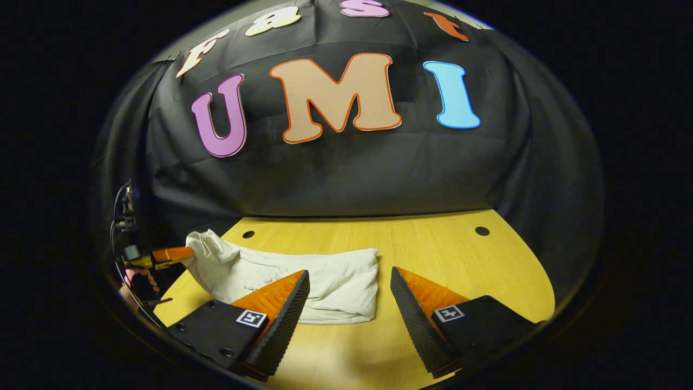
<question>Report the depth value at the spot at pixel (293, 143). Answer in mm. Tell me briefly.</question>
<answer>Estimated at 524 mm.</answer>
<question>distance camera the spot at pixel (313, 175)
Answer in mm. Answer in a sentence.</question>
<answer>It's roughly 586 mm from the lens.</answer>
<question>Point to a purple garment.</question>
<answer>I can't find the purple garment in this picture.</answer>
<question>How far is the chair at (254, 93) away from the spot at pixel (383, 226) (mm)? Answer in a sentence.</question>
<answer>I can't answer that: there isn't a chair in the photo.</answer>
